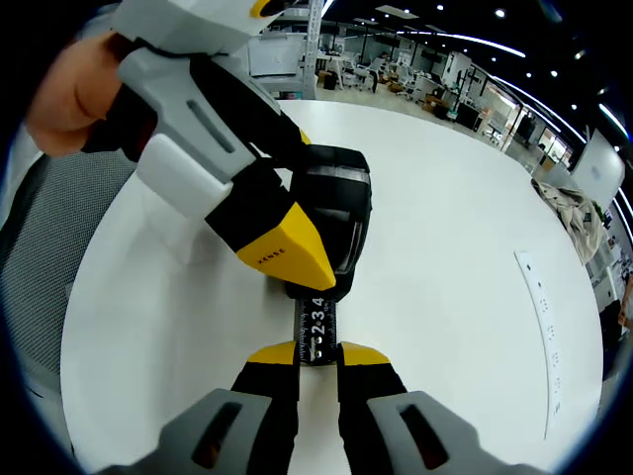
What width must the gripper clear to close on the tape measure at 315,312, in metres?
0.023
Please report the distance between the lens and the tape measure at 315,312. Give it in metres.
0.125
